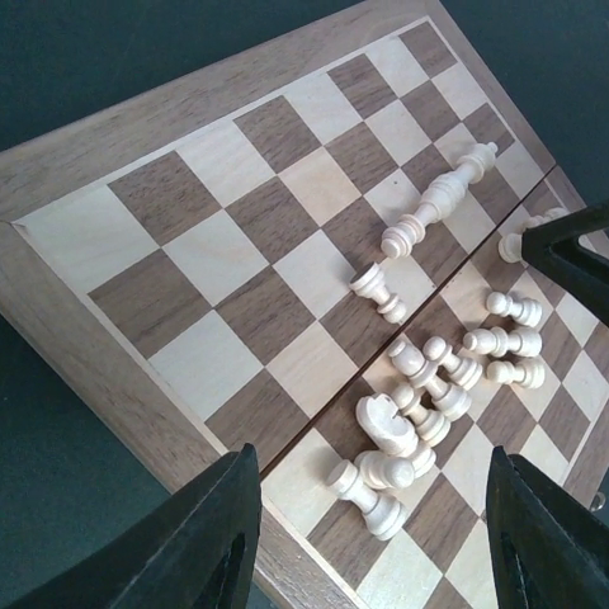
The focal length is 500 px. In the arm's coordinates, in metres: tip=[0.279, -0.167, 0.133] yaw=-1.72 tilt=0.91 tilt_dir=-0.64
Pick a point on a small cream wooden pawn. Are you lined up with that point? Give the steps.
Small cream wooden pawn: at (386, 514)
Spot straight below the gripper: (232, 476)
Offset right in the picture ≈ 0.056 m
Offset up in the picture ≈ -0.013 m
Picture right, in the arm's axes = (cos(yaw), sin(yaw)) = (cos(-1.72), sin(-1.72)) = (-0.149, -0.989)
Picture up, in the arm's axes = (-sin(yaw), cos(yaw)) = (0.989, -0.149)
Move = offset right * picture right + offset up * picture up = 0.056 * (-0.149, -0.989) + (-0.013) * (0.989, -0.149) = (-0.021, -0.053) m
Target = tip + move = (0.279, -0.167) + (-0.021, -0.053) = (0.258, -0.220) m
Distance to move = sqrt((-0.021)^2 + (-0.053)^2) = 0.057 m
Lined up (within 0.02 m)? 0.057 >= 0.02, so no
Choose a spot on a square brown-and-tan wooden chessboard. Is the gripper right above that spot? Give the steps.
Square brown-and-tan wooden chessboard: at (171, 244)
Spot straight below the gripper: (232, 476)
Offset right in the picture ≈ -0.032 m
Offset up in the picture ≈ 0.084 m
Picture right, in the arm's axes = (cos(yaw), sin(yaw)) = (cos(-1.72), sin(-1.72)) = (-0.149, -0.989)
Picture up, in the arm's axes = (-sin(yaw), cos(yaw)) = (0.989, -0.149)
Move = offset right * picture right + offset up * picture up = -0.032 * (-0.149, -0.989) + 0.084 * (0.989, -0.149) = (0.088, 0.019) m
Target = tip + move = (0.279, -0.167) + (0.088, 0.019) = (0.367, -0.148) m
Distance to move = sqrt(0.088^2 + 0.019^2) = 0.090 m
Lined up (within 0.02 m)? 0.090 >= 0.02, so no
